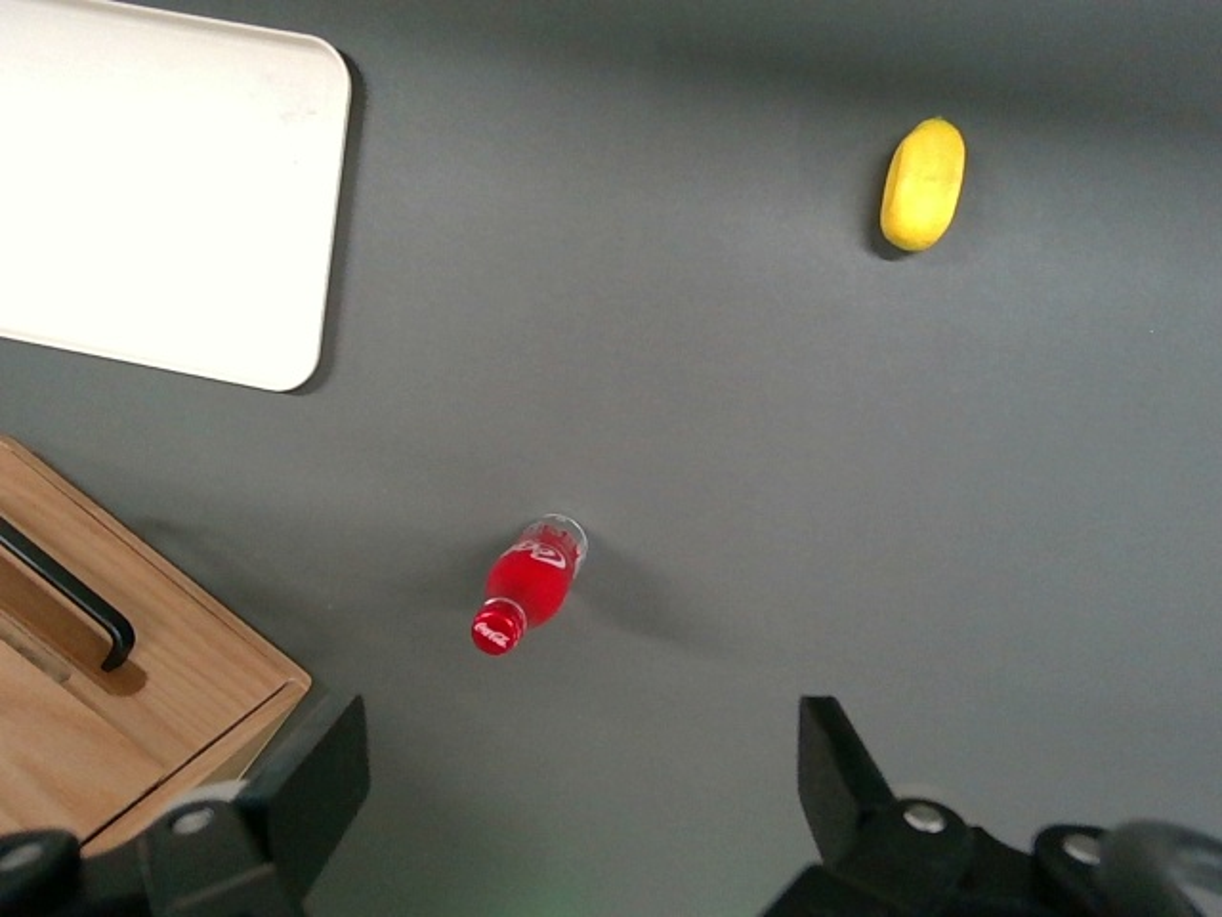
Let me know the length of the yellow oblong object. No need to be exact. 9cm
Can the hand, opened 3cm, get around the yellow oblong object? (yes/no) no
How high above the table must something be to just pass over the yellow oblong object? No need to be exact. 5cm
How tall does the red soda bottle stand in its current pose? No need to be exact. 19cm
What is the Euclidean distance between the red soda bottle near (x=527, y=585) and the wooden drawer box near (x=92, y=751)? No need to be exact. 28cm
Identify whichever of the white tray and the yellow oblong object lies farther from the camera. the white tray
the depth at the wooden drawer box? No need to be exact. 44cm
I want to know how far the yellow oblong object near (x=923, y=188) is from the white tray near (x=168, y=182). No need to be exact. 57cm
